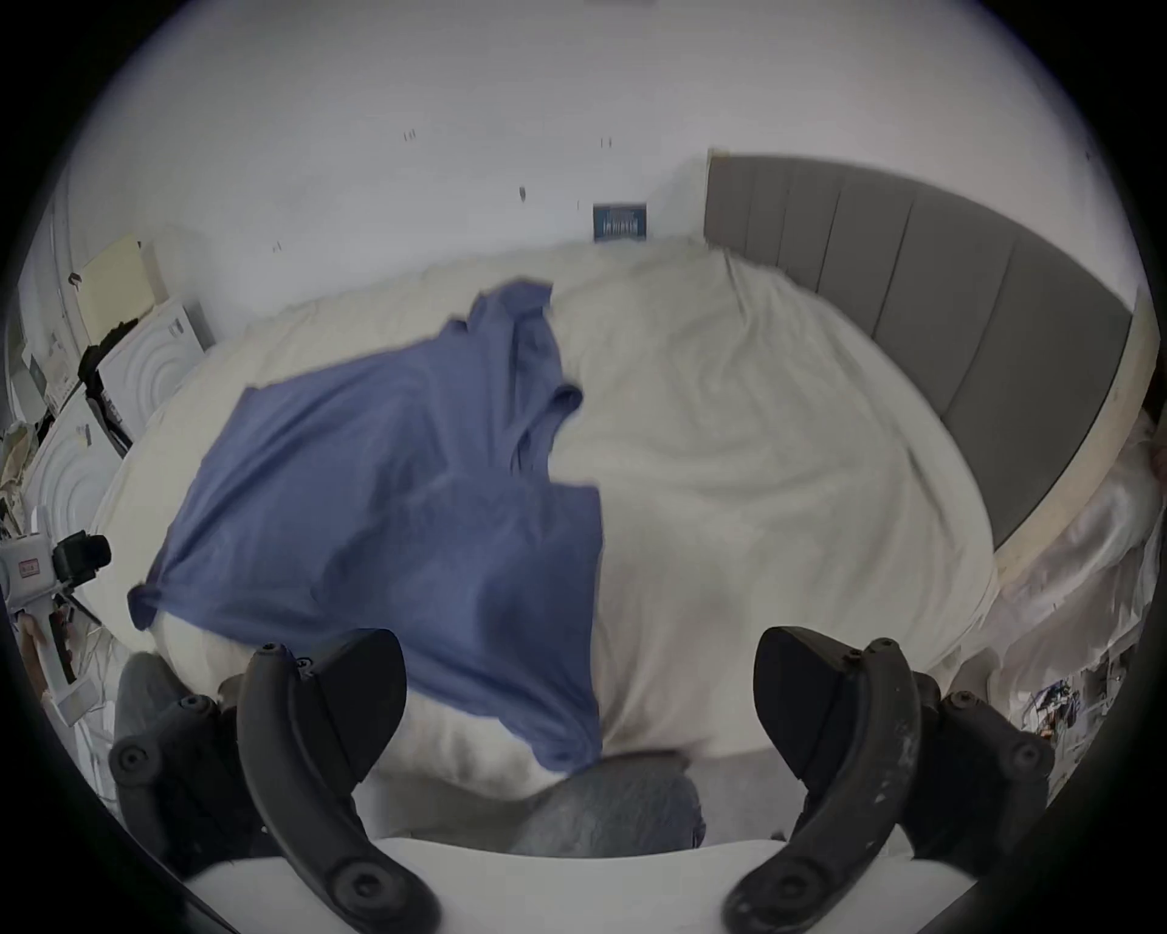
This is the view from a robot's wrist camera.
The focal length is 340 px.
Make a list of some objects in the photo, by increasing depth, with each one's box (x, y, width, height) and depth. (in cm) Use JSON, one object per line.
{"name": "blue t-shirt", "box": [128, 280, 474, 492], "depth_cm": 28.3}
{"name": "small blue box", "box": [593, 204, 54, 38], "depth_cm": 95.0}

